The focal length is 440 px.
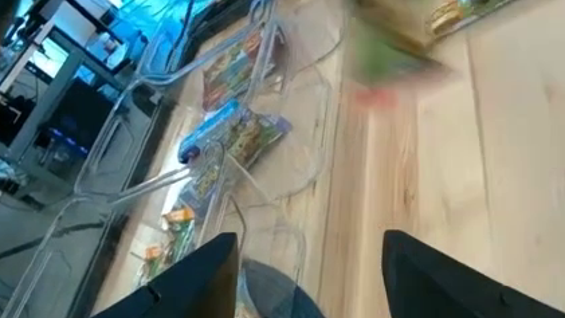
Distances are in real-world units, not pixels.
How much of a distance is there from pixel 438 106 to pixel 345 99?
10.2 centimetres

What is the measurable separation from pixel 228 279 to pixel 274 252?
0.907ft

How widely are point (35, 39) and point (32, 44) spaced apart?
0.055 m

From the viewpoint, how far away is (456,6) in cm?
37.3

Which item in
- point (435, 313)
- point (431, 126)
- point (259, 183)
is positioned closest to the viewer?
point (435, 313)

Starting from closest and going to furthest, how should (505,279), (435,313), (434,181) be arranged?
(435,313), (505,279), (434,181)

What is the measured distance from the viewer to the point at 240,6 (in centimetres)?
74.8

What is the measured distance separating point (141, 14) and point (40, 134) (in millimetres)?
1909

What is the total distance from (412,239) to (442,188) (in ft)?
0.693

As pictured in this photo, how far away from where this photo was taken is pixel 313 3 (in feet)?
1.922

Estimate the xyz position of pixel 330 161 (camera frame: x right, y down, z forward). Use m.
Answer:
(0.042, 0.003, 0.384)

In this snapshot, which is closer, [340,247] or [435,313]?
[435,313]

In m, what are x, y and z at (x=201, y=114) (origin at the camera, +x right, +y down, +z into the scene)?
(-0.113, -0.062, 0.613)

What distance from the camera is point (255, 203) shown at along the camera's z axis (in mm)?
416

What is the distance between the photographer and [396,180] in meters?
0.324

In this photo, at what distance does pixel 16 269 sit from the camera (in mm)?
3168

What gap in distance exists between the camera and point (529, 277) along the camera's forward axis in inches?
9.02

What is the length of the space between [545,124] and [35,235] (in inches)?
148.96

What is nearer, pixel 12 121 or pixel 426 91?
pixel 426 91

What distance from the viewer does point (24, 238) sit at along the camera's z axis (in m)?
3.305

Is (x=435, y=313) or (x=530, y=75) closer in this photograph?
(x=435, y=313)

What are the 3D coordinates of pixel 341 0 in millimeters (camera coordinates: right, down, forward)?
(72, -192, 538)

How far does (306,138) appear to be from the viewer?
424 millimetres
